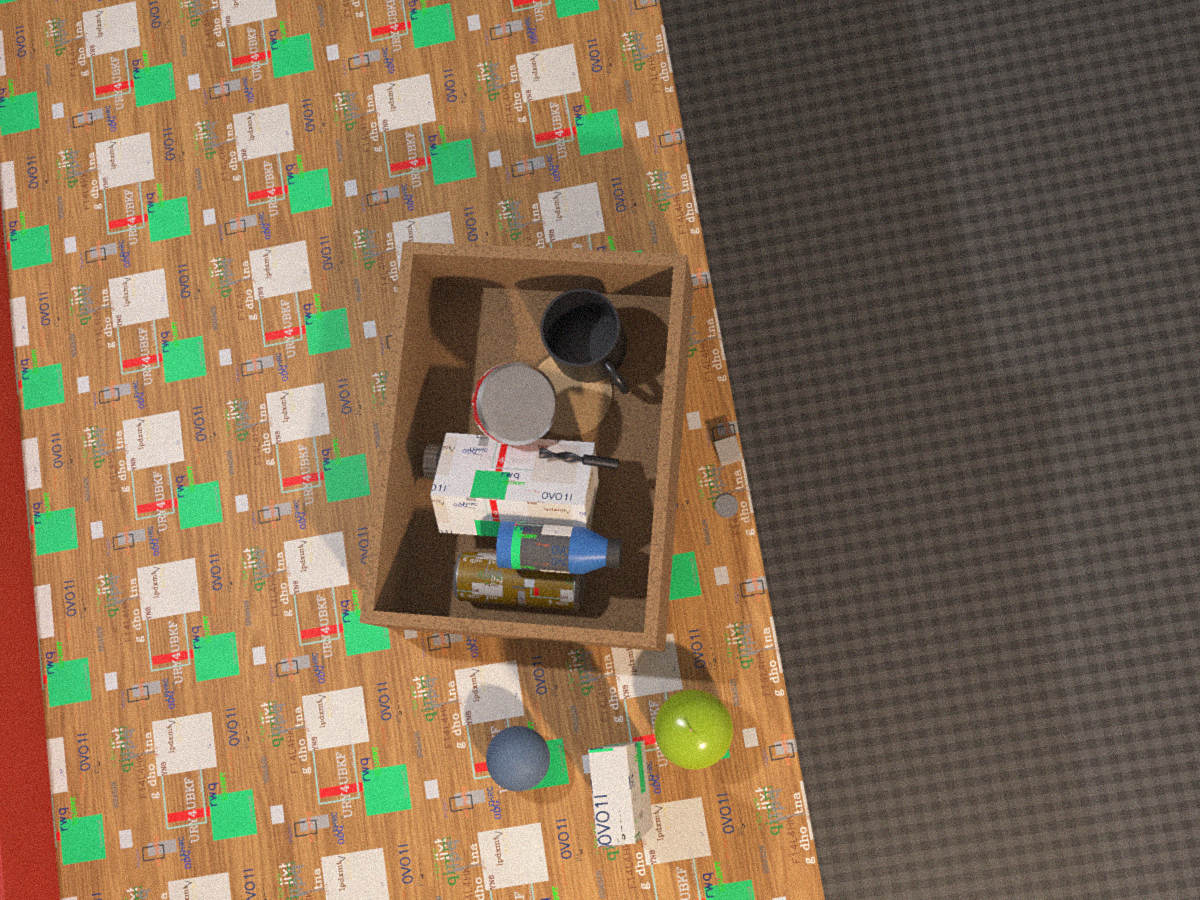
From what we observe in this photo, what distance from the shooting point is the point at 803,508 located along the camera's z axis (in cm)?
214.3

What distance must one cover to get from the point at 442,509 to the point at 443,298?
27.2 cm

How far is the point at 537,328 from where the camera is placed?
1.591m

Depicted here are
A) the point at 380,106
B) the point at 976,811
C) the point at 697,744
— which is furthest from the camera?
the point at 976,811

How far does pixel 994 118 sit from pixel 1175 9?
1.065ft

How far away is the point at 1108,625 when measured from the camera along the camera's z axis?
2060mm

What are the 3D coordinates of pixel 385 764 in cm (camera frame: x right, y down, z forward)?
(-23.0, 33.7, 153.0)

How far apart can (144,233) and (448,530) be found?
534 mm

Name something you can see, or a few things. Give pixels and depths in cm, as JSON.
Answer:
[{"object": "can", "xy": [514, 403], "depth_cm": 145.4}]

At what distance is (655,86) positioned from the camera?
162.7 centimetres

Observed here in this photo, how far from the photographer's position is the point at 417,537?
1566mm

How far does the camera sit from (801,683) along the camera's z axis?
2.098m

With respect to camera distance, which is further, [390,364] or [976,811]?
[976,811]

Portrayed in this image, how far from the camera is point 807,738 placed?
82.04 inches

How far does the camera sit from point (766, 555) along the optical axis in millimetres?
2137

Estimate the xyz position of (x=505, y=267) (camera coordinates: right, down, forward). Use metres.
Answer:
(-0.101, -0.194, 1.520)

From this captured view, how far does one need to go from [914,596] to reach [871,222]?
57.8 centimetres

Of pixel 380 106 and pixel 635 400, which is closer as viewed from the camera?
pixel 635 400
